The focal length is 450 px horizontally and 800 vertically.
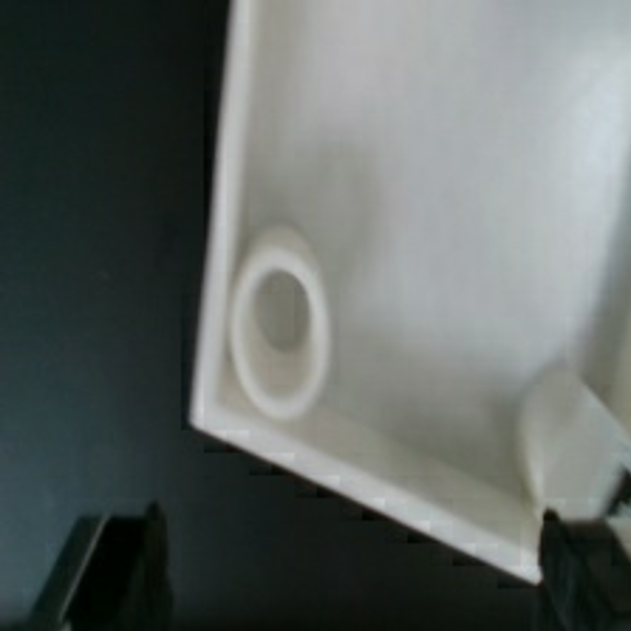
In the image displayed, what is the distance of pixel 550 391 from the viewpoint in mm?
175

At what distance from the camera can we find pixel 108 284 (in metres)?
0.18

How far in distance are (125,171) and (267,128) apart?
0.179 feet

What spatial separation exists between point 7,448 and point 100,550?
14.3 centimetres

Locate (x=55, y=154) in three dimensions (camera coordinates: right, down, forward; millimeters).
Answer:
(-97, -34, 169)

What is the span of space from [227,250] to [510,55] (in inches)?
4.33

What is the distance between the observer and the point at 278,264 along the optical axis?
14.7 centimetres

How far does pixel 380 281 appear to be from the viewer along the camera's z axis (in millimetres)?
175

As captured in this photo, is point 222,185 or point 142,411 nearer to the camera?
point 222,185

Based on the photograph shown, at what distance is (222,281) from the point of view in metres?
0.15

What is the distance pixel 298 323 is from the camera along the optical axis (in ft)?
0.57

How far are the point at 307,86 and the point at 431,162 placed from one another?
50mm

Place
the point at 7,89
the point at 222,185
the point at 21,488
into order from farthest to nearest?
the point at 21,488 > the point at 7,89 > the point at 222,185

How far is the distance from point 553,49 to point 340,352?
101mm

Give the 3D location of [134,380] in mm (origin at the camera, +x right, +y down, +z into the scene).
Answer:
(-73, 15, 182)

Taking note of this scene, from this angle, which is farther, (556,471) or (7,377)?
(7,377)

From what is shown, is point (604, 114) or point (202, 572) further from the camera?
point (202, 572)

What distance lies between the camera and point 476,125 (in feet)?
0.55

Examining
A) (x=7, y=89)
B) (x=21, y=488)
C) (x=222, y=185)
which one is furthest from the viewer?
(x=21, y=488)

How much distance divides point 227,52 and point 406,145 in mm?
69

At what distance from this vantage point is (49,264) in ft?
0.57

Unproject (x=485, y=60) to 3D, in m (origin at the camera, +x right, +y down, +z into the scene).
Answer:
(0.062, -0.053, 0.164)

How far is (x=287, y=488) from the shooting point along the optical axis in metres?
0.19
